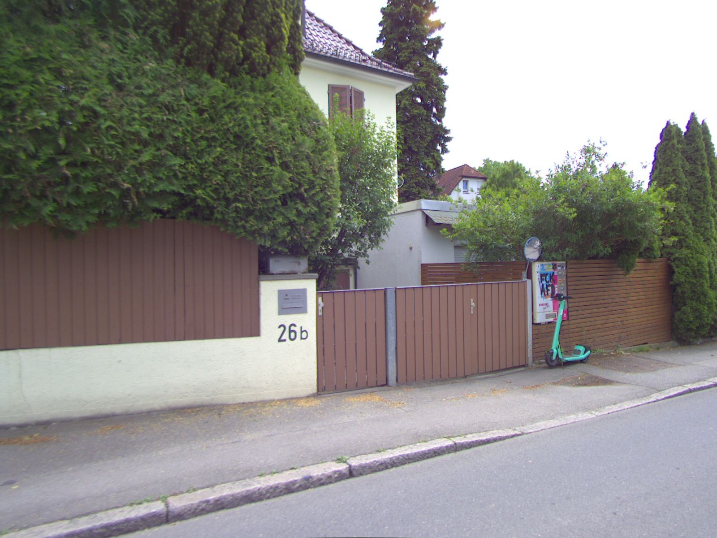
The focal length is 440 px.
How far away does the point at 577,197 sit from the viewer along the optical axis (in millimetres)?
7270

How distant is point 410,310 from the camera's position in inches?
243

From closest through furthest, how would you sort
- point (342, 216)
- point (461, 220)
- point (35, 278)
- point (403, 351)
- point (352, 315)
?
point (35, 278), point (352, 315), point (403, 351), point (342, 216), point (461, 220)

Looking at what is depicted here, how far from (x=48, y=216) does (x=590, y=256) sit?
29.2 feet

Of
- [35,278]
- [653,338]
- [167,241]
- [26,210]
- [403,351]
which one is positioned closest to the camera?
[26,210]

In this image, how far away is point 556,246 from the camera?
832cm

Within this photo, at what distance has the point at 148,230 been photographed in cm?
449

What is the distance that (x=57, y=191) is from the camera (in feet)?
12.3

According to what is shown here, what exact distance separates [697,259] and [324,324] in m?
9.02

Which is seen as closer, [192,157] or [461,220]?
[192,157]

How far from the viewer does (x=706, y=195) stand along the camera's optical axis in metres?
10.8

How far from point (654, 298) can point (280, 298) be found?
9018 millimetres

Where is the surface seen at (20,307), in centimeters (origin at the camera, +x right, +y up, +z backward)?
(-303, -33, -399)

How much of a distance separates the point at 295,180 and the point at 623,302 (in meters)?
7.75

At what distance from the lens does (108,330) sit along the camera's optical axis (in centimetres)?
436

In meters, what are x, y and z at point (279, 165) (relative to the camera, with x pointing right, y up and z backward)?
(-0.85, 1.08, -4.79)

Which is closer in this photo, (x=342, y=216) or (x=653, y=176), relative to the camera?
(x=342, y=216)

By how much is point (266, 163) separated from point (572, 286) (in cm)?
672

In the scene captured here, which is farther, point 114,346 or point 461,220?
point 461,220

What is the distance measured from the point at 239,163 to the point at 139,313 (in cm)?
176

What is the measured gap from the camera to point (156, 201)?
413 centimetres

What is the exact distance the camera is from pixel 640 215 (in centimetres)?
848

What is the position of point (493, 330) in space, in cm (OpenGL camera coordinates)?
(219, -96, -713)
